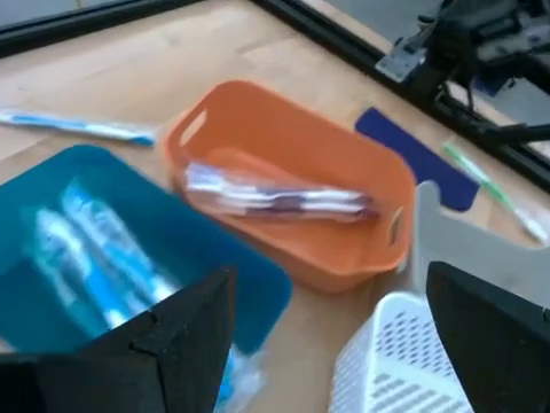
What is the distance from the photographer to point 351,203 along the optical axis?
35.6 cm

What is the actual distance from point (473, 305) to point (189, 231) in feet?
0.72

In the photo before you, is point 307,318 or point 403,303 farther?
point 307,318

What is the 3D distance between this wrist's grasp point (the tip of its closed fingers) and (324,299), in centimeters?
22.8

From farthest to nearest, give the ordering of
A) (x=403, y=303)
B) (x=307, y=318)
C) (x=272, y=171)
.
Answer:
(x=272, y=171) → (x=307, y=318) → (x=403, y=303)

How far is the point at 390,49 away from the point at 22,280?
2.247 feet

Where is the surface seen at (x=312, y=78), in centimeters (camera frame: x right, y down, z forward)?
(5.7, -19.2, 55.5)

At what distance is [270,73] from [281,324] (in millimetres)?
362

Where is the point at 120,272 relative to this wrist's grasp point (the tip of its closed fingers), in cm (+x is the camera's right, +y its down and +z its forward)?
(-10.6, 1.8, 11.1)

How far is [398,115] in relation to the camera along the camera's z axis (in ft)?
1.85

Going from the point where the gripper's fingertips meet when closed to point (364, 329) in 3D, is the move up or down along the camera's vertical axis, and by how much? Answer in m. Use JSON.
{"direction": "down", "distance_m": 0.062}

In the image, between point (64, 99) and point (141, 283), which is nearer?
point (141, 283)

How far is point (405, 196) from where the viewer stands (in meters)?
0.33

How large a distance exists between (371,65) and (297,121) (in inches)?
12.46

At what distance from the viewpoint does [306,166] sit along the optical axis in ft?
1.27

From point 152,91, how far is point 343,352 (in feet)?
1.12

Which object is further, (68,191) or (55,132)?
(55,132)

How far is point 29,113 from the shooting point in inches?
13.91

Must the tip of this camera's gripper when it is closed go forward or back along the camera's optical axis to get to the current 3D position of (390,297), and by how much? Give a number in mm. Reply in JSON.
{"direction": "forward", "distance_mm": 134}

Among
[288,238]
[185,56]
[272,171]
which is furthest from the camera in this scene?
[185,56]

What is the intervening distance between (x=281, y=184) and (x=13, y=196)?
0.20 metres

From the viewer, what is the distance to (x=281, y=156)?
0.39 meters

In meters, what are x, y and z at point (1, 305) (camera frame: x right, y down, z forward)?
(-0.178, 0.065, 0.250)

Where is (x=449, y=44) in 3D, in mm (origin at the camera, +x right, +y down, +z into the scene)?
(255, -237, 526)

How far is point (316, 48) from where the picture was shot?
24.27 inches

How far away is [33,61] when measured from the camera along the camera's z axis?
15.69 inches

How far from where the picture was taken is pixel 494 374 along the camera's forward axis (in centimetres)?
7.3
